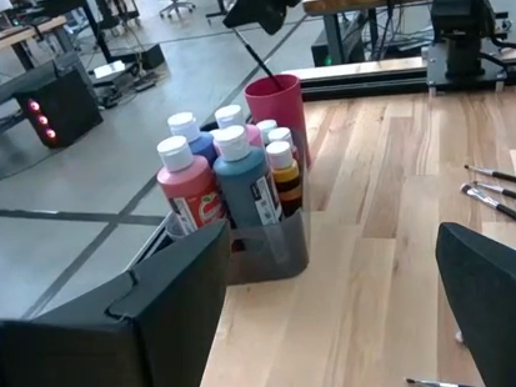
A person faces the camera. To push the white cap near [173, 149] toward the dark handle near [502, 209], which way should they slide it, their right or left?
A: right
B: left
B
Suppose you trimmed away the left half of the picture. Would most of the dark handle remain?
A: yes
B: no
A
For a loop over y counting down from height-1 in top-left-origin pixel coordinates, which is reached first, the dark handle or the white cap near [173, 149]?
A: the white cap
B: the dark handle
B
